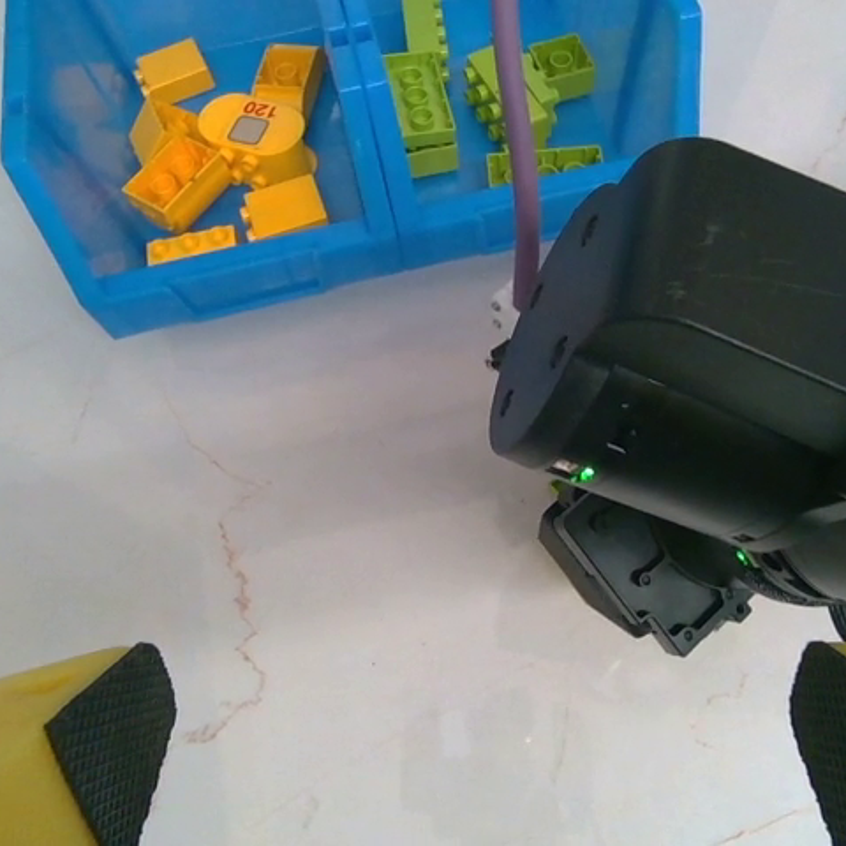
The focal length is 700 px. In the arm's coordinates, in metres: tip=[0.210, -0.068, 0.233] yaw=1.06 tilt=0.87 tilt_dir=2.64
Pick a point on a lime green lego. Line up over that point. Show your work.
Lime green lego: at (563, 60)
Where the gripper would land: (492, 715)
Error right in the image ≈ 0.051 m
Error up in the image ≈ 0.362 m
Image right, in the arm's axes = (cos(yaw), sin(yaw)) = (cos(1.06), sin(1.06)) = (0.489, 0.872)
Image up, in the arm's axes = (-sin(yaw), cos(yaw)) = (-0.872, 0.489)
Move = error right * image right + error up * image up = 0.051 * (0.489, 0.872) + 0.362 * (-0.872, 0.489) = (-0.291, 0.221) m
New position = tip + move = (0.210, -0.068) + (-0.291, 0.221) = (-0.081, 0.153) m
Length of the move = sqrt((-0.291)^2 + 0.221^2) = 0.365 m
Lined up already (within 0.02 m)? 0.365 >= 0.02, so no
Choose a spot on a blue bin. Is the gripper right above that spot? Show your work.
Blue bin: at (73, 97)
Where the gripper would land: (492, 715)
Error right in the image ≈ -0.202 m
Error up in the image ≈ 0.282 m
Image right, in the arm's axes = (cos(yaw), sin(yaw)) = (cos(1.06), sin(1.06)) = (0.489, 0.872)
Image up, in the arm's axes = (-sin(yaw), cos(yaw)) = (-0.872, 0.489)
Move = error right * image right + error up * image up = -0.202 * (0.489, 0.872) + 0.282 * (-0.872, 0.489) = (-0.345, -0.038) m
New position = tip + move = (0.210, -0.068) + (-0.345, -0.038) = (-0.135, -0.106) m
Length of the move = sqrt((-0.345)^2 + (-0.038)^2) = 0.347 m
Lined up (within 0.02 m)? 0.347 >= 0.02, so no
